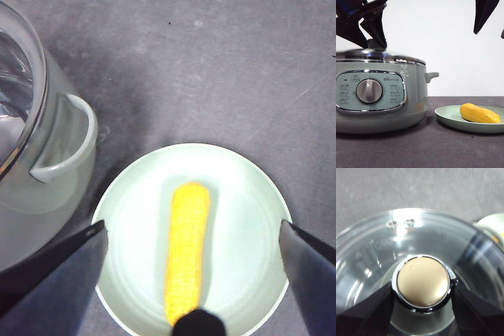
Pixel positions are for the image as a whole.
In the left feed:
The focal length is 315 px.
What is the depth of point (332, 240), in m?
0.33
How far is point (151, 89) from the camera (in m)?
0.41
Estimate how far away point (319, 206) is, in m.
0.34
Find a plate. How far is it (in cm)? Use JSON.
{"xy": [251, 203], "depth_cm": 34.1}
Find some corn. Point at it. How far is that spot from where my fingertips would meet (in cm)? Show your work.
Where the fingertips would meet: pixel (193, 227), depth ≈ 13.4 cm
Corn: pixel (187, 248), depth ≈ 29.3 cm
Ahead = object depth − fingertip depth = 29.3 − 13.4 = 15.9 cm
Right of the fingertips ≈ -0.6 cm
Down from the fingertips ≈ 5.0 cm
Straight-line distance = √(ahead² + right² + down²) = √(15.9² + (-0.6)² + 5.0²) = 16.7 cm
